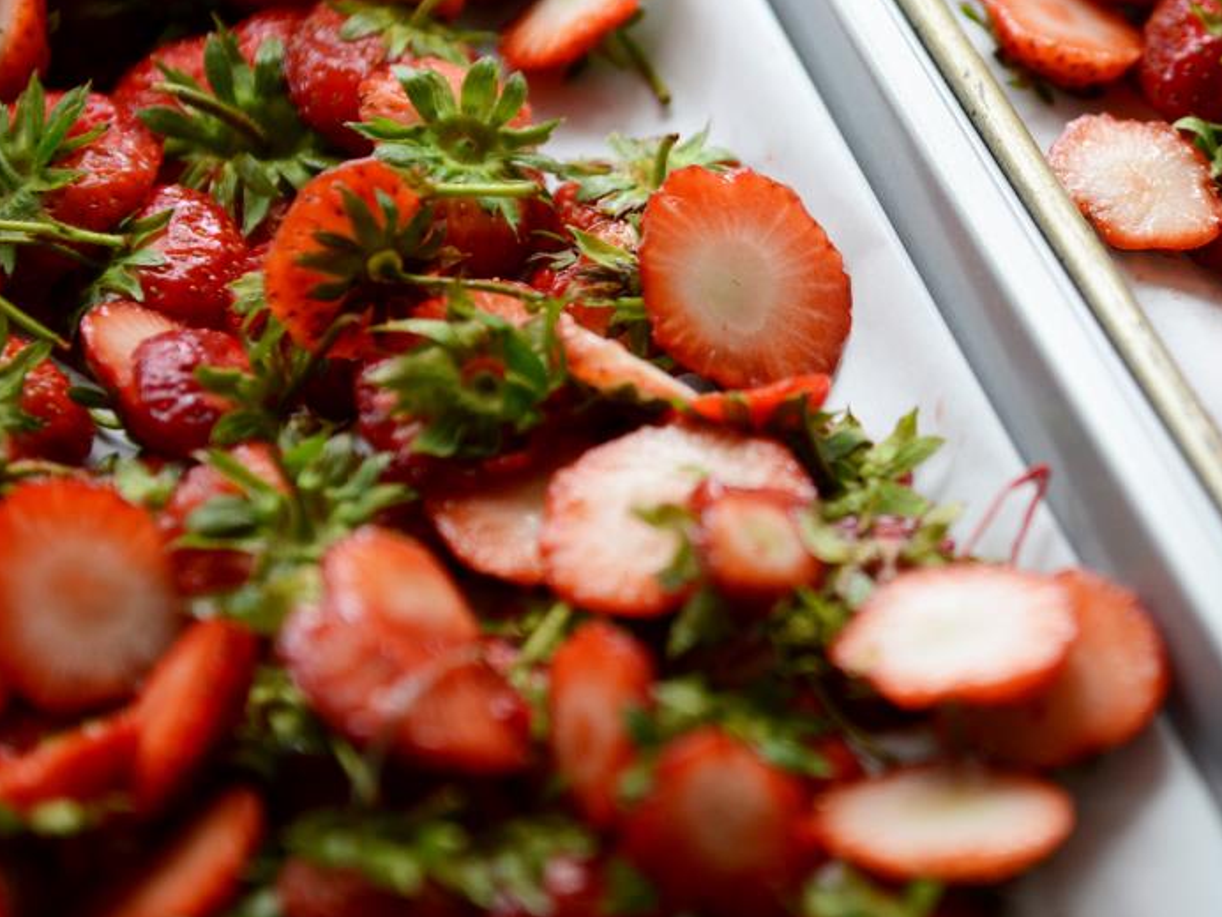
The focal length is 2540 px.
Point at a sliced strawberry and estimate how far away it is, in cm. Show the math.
Pixel: (626, 497)
Edges: (548, 573), (760, 437)
Span in pixels = sqrt((760 - 548)**2 + (573 - 437)**2) = 252 px
Real span ~ 2.9 cm
Depth = focal length * real span / span in pixels = 2540 * 2.9 / 252 = 29.2 cm
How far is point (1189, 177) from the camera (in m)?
0.343
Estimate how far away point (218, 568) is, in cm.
28.8
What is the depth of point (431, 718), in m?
0.268
